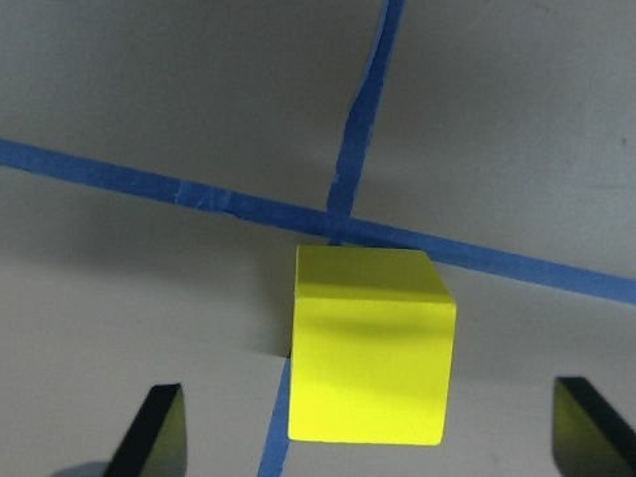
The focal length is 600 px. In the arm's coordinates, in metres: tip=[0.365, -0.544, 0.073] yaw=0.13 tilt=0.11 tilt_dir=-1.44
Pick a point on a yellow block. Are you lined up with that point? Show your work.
Yellow block: at (373, 308)
Spot straight below the gripper: (358, 350)
Error right in the picture ≈ 0.005 m
Error up in the picture ≈ 0.013 m
Picture right, in the arm's axes = (cos(yaw), sin(yaw)) = (cos(0.13), sin(0.13)) = (0.992, 0.130)
Picture up, in the arm's axes = (-sin(yaw), cos(yaw)) = (-0.130, 0.992)
Move = error right · picture right + error up · picture up = 0.005 · (0.992, 0.130) + 0.013 · (-0.130, 0.992) = (0.003, 0.014) m
Goal = tip + move = (0.365, -0.544) + (0.003, 0.014) = (0.368, -0.530) m
Length of the move = √(0.003² + 0.014²) = 0.014 m
Lined up (within 0.02 m)? 0.014 < 0.02, so yes
